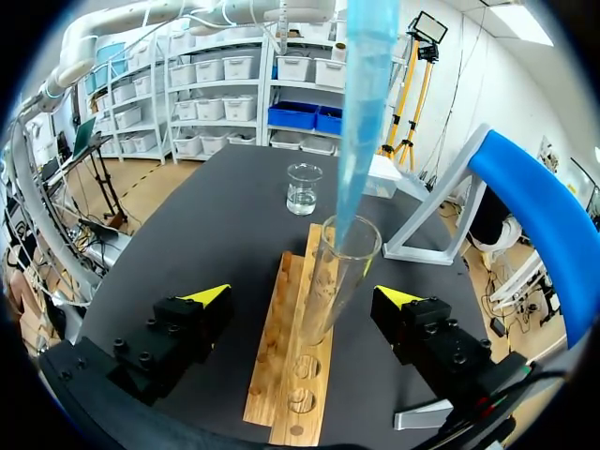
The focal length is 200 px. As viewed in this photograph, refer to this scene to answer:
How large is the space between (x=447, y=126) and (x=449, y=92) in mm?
445

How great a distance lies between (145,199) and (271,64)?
5.617 feet

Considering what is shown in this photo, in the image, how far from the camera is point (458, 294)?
0.863ft

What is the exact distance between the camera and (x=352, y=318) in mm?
237

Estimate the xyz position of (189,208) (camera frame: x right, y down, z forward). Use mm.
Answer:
(-238, -22, 365)

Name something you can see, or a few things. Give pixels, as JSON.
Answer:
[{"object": "clear glass test tube", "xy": [327, 285]}]

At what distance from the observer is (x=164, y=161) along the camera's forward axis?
200.6 centimetres

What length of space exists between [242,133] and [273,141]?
43.6 centimetres

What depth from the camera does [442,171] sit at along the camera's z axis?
83.96 inches

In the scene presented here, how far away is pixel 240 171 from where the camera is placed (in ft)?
1.632

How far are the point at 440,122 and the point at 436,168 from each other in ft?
2.050

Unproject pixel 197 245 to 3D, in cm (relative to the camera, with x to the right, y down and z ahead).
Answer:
(-18.0, 4.4, 29.9)

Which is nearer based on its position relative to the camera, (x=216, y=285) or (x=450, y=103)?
(x=216, y=285)

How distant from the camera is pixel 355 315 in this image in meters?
0.240

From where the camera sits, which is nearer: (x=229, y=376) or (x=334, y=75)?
(x=229, y=376)

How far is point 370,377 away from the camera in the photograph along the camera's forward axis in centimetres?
17.2

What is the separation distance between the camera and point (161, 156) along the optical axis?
76.71 inches

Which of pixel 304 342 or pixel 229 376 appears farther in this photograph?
pixel 229 376
